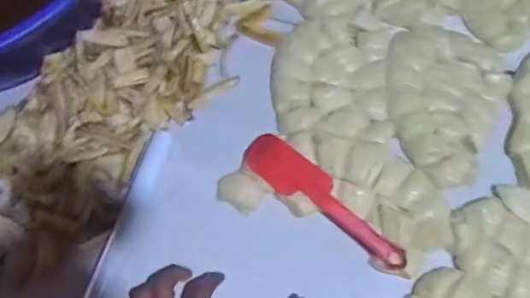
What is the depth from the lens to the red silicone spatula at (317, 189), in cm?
51.3
